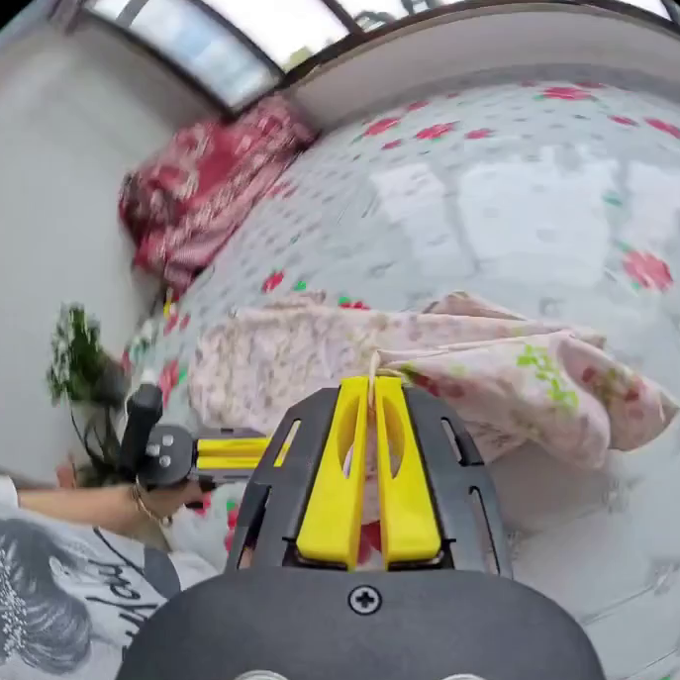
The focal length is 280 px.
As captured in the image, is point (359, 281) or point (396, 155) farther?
point (396, 155)

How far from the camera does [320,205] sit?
79.9 centimetres

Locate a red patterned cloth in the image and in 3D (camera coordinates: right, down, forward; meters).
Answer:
(194,188), at (-0.650, -0.699, 1.075)

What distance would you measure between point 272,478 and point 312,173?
48.11 inches

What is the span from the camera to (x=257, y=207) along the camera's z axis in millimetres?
1182

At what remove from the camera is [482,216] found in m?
0.43

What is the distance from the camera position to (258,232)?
96.4cm

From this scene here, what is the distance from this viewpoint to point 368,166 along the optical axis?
0.80 metres

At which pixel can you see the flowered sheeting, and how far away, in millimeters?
(522,188), 414 millimeters

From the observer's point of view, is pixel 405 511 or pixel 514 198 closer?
pixel 405 511

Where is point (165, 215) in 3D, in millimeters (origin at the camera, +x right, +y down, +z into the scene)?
(-789, -593, 1080)

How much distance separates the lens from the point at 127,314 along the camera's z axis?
4.118 ft

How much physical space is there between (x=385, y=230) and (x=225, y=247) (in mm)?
814

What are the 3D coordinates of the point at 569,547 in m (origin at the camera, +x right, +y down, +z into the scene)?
(0.211, 0.180, 0.148)

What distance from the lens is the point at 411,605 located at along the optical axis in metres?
0.03

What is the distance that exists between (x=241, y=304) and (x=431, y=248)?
494mm

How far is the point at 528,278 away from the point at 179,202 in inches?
51.49

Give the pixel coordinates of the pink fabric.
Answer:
(433, 356)

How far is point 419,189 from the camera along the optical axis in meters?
0.57

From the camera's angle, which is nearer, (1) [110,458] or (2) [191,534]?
(2) [191,534]
